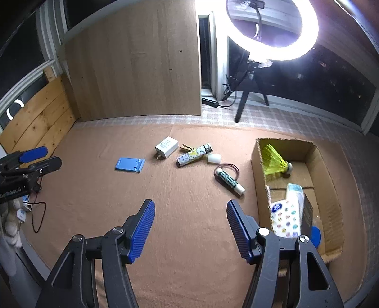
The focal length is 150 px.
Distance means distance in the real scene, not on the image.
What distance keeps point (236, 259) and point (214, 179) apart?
6.48 inches

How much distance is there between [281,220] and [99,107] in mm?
673

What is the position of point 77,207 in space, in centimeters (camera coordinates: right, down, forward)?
(-29.1, 10.9, 28.2)

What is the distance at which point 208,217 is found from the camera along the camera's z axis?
0.255 m

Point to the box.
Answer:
(332, 213)

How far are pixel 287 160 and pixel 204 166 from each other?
211 mm

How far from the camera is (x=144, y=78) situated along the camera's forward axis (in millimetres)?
389

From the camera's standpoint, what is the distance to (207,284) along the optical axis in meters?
0.180

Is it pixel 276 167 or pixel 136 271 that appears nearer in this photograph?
pixel 136 271

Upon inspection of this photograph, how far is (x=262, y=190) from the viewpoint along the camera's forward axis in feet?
0.757

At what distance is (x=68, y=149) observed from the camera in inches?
16.89

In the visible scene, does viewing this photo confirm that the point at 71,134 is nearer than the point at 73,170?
No

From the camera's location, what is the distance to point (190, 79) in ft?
1.225

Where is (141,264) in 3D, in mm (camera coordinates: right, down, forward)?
(-88, 179, 207)

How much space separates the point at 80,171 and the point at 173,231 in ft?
1.106

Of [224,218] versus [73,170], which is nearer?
[224,218]

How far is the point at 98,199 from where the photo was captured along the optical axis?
29.4cm

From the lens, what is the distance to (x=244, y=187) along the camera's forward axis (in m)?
0.284
